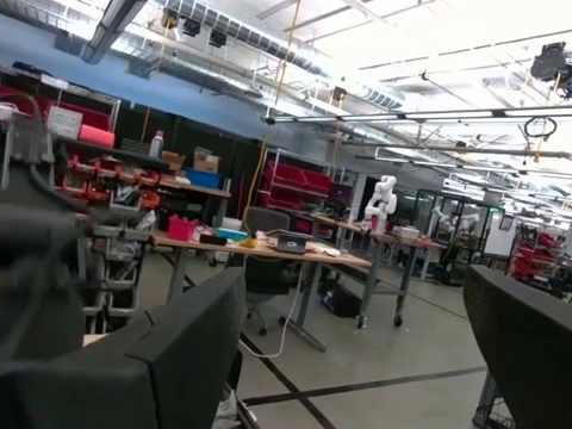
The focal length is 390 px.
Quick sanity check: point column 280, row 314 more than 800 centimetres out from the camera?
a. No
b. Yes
a.

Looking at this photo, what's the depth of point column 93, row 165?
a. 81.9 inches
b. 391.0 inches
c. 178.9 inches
a.

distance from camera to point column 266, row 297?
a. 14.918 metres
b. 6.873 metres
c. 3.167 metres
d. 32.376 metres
c.

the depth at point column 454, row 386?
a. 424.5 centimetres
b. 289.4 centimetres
b.

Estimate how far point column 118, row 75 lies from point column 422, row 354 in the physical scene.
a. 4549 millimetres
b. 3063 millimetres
a.

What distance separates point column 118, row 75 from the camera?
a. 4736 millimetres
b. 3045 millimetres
a.

